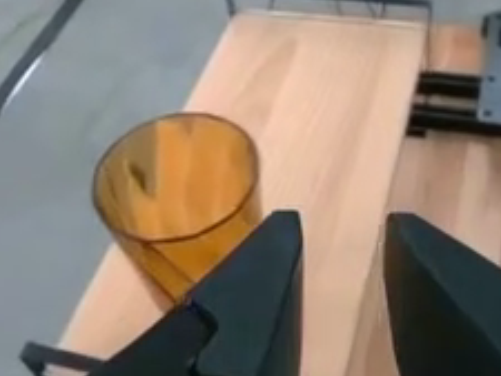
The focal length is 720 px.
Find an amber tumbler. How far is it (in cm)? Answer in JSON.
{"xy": [174, 174], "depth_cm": 42.1}
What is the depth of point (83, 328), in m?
0.50
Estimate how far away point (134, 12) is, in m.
2.53
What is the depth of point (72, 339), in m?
0.50
